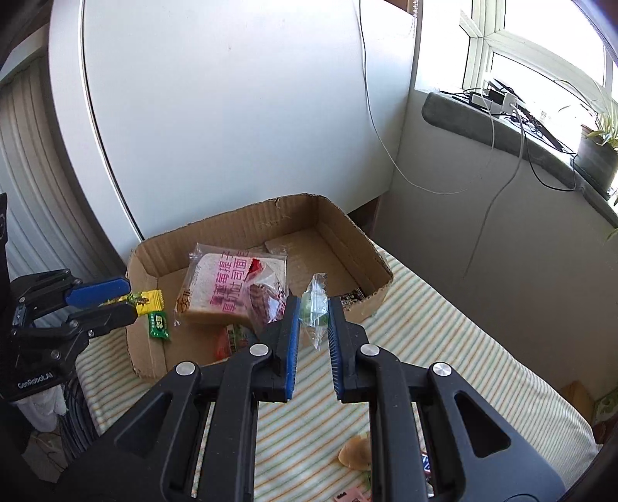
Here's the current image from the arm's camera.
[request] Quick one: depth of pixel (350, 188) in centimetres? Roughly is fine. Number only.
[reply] 54
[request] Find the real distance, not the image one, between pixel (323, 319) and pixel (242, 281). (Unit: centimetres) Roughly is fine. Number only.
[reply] 14
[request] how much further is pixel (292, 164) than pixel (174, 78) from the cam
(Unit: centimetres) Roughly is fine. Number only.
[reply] 20
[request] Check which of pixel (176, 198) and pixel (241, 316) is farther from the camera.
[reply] pixel (176, 198)
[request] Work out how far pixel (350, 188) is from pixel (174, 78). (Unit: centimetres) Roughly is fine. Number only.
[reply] 43
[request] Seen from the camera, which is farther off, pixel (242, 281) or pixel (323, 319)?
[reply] pixel (242, 281)
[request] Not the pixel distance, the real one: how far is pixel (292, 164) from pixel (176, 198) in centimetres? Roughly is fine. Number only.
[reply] 20
